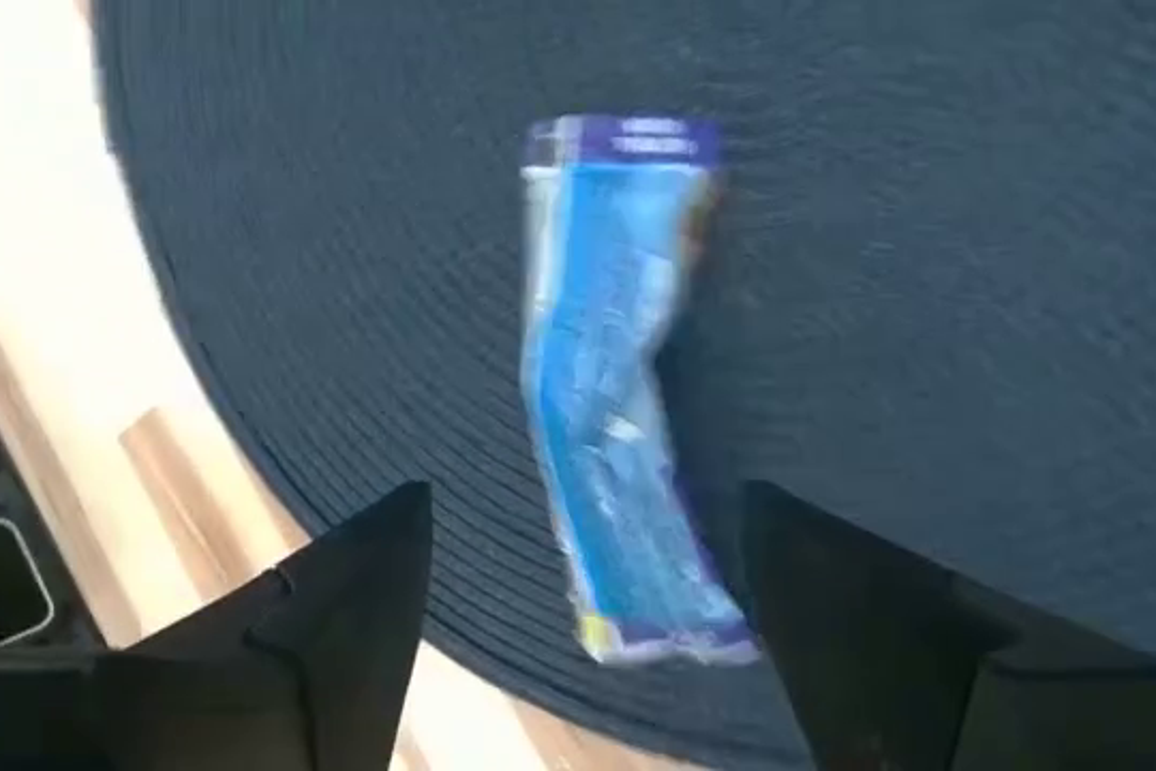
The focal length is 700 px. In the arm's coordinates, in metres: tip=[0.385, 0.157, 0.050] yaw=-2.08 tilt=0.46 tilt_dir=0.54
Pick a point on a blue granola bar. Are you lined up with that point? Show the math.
Blue granola bar: at (615, 386)
Spot straight below the gripper: (652, 450)
Offset right in the image ≈ -0.007 m
Offset up in the image ≈ 0.013 m
Image right, in the arm's axes = (cos(yaw), sin(yaw)) = (cos(-2.08), sin(-2.08)) = (-0.487, -0.873)
Image up, in the arm's axes = (-sin(yaw), cos(yaw)) = (0.873, -0.487)
Move = offset right · image right + offset up · image up = -0.007 · (-0.487, -0.873) + 0.013 · (0.873, -0.487) = (0.015, 0.000) m
Target = tip + move = (0.385, 0.157) + (0.015, 0.000) = (0.400, 0.157) m
Distance to move = √(0.015² + 0.000²) = 0.015 m
Lined up (within 0.02 m)? 0.015 < 0.02, so yes
